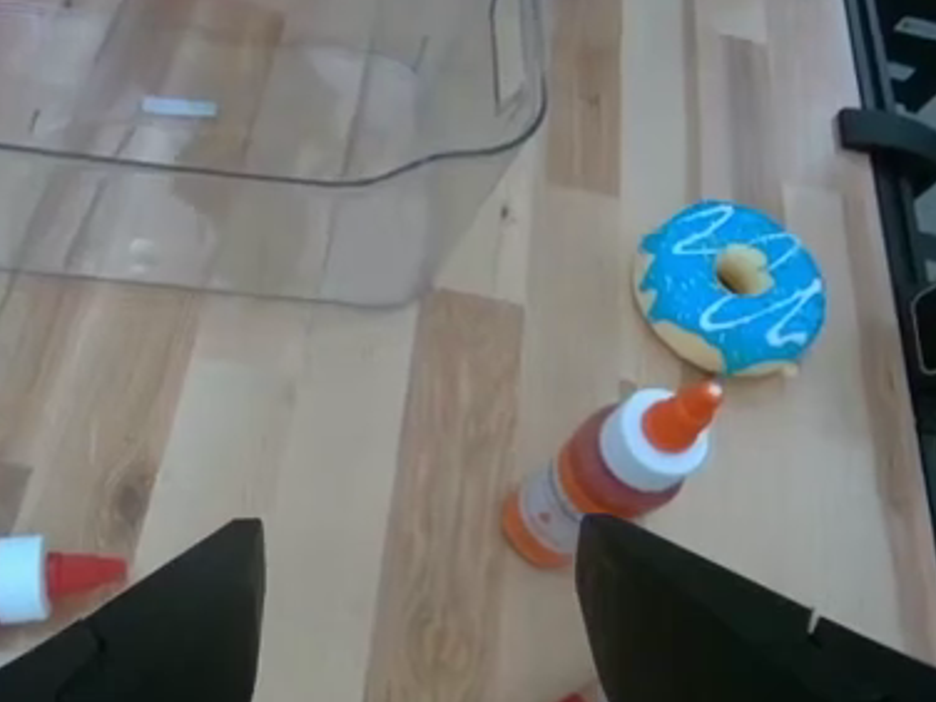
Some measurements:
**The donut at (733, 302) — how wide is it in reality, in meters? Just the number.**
0.080

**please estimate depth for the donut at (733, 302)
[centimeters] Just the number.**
33.9

